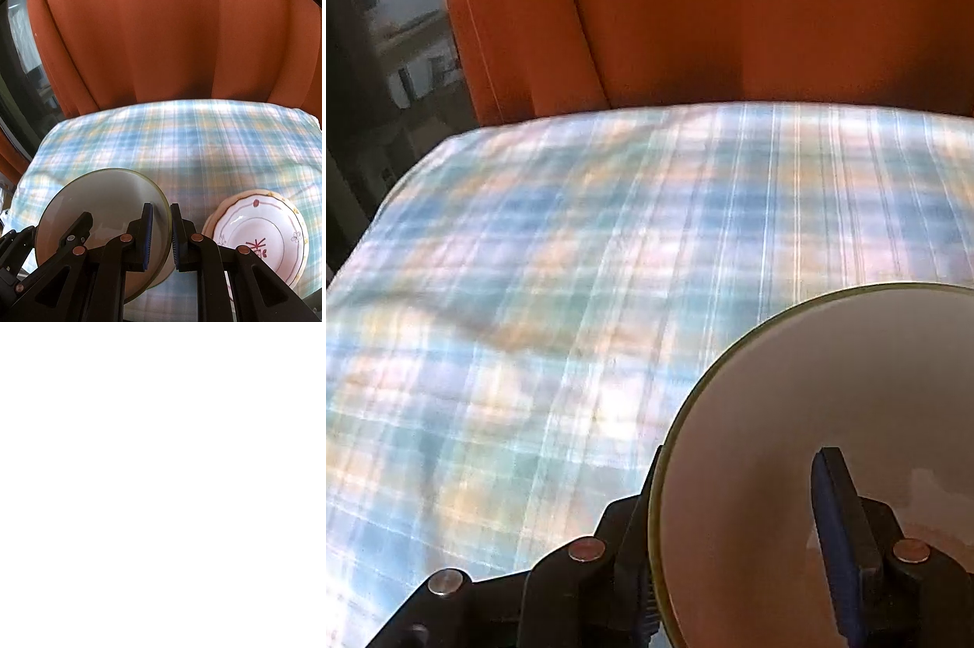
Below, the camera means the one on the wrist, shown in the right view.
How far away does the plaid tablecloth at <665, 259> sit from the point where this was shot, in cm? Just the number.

34.5

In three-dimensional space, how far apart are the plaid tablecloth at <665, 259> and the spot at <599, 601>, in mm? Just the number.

292

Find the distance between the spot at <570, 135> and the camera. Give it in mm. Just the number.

484

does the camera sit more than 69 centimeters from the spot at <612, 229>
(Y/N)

N.

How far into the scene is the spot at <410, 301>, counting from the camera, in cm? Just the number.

36.8

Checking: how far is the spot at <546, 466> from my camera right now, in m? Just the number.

0.262

